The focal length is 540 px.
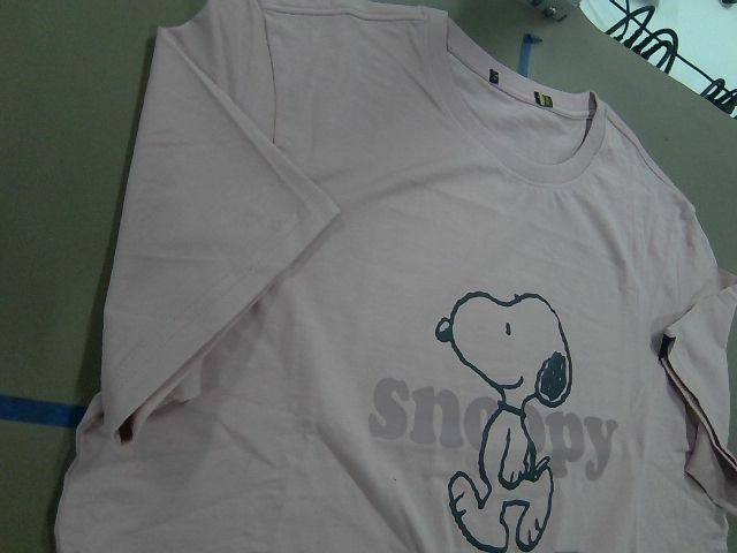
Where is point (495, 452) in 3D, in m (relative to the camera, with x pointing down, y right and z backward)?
(0.113, 0.083, -0.350)

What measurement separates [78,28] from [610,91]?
0.432 meters

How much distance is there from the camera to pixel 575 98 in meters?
0.462

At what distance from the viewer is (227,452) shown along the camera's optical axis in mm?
270

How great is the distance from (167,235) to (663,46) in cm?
60.6

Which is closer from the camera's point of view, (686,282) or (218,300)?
(218,300)

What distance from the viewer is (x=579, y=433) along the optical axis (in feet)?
1.275

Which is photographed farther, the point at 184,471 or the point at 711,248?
the point at 711,248

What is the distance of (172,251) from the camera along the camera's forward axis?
277 millimetres

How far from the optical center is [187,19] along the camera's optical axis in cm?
30.7

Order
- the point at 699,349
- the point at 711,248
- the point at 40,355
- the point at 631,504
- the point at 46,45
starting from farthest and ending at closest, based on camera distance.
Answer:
the point at 711,248 > the point at 699,349 > the point at 631,504 > the point at 46,45 > the point at 40,355

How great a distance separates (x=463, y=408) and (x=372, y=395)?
6.7 cm

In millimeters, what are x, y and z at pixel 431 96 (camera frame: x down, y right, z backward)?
(-131, 45, -384)

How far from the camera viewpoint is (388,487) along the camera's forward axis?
0.308m

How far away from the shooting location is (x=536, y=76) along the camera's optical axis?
44.4cm

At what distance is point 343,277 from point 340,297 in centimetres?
1.3

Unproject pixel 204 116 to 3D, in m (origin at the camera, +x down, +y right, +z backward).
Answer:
(-0.091, -0.092, -0.300)

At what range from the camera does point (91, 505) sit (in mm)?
238

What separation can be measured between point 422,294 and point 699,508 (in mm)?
310

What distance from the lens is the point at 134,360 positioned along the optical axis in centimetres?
25.1

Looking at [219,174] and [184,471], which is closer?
[184,471]

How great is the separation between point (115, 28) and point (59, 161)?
0.271 feet

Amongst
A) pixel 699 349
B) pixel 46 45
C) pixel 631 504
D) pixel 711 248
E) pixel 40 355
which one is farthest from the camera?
pixel 711 248
